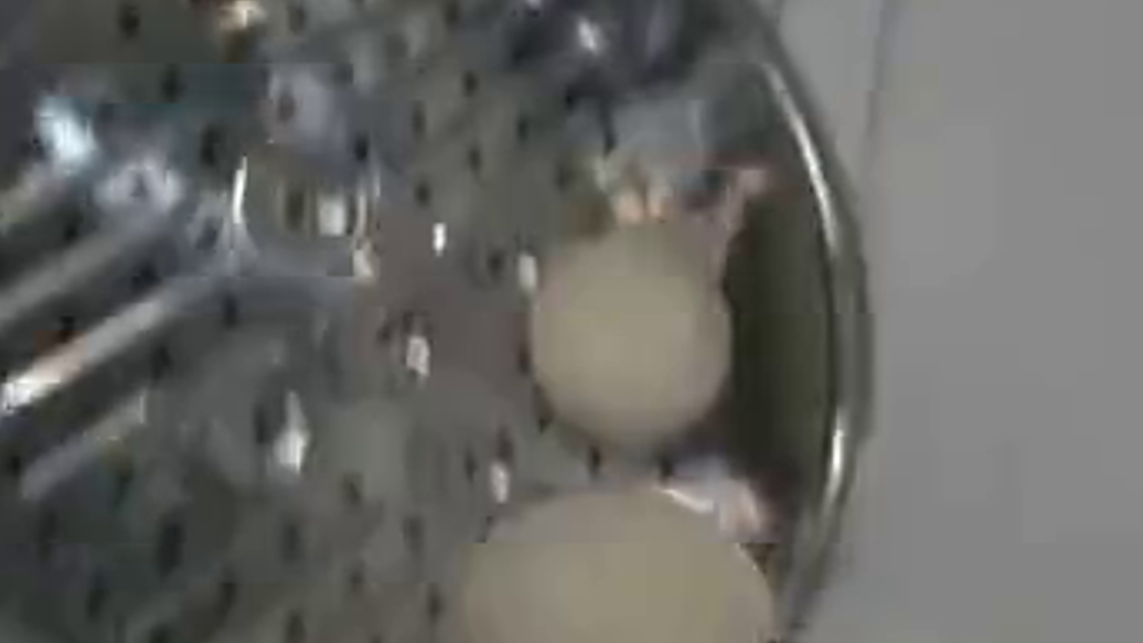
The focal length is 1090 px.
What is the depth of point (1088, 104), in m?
0.71
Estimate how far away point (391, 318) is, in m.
0.36
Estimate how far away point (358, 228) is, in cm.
36.1
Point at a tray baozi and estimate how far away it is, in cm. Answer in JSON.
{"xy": [631, 334], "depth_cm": 36.2}
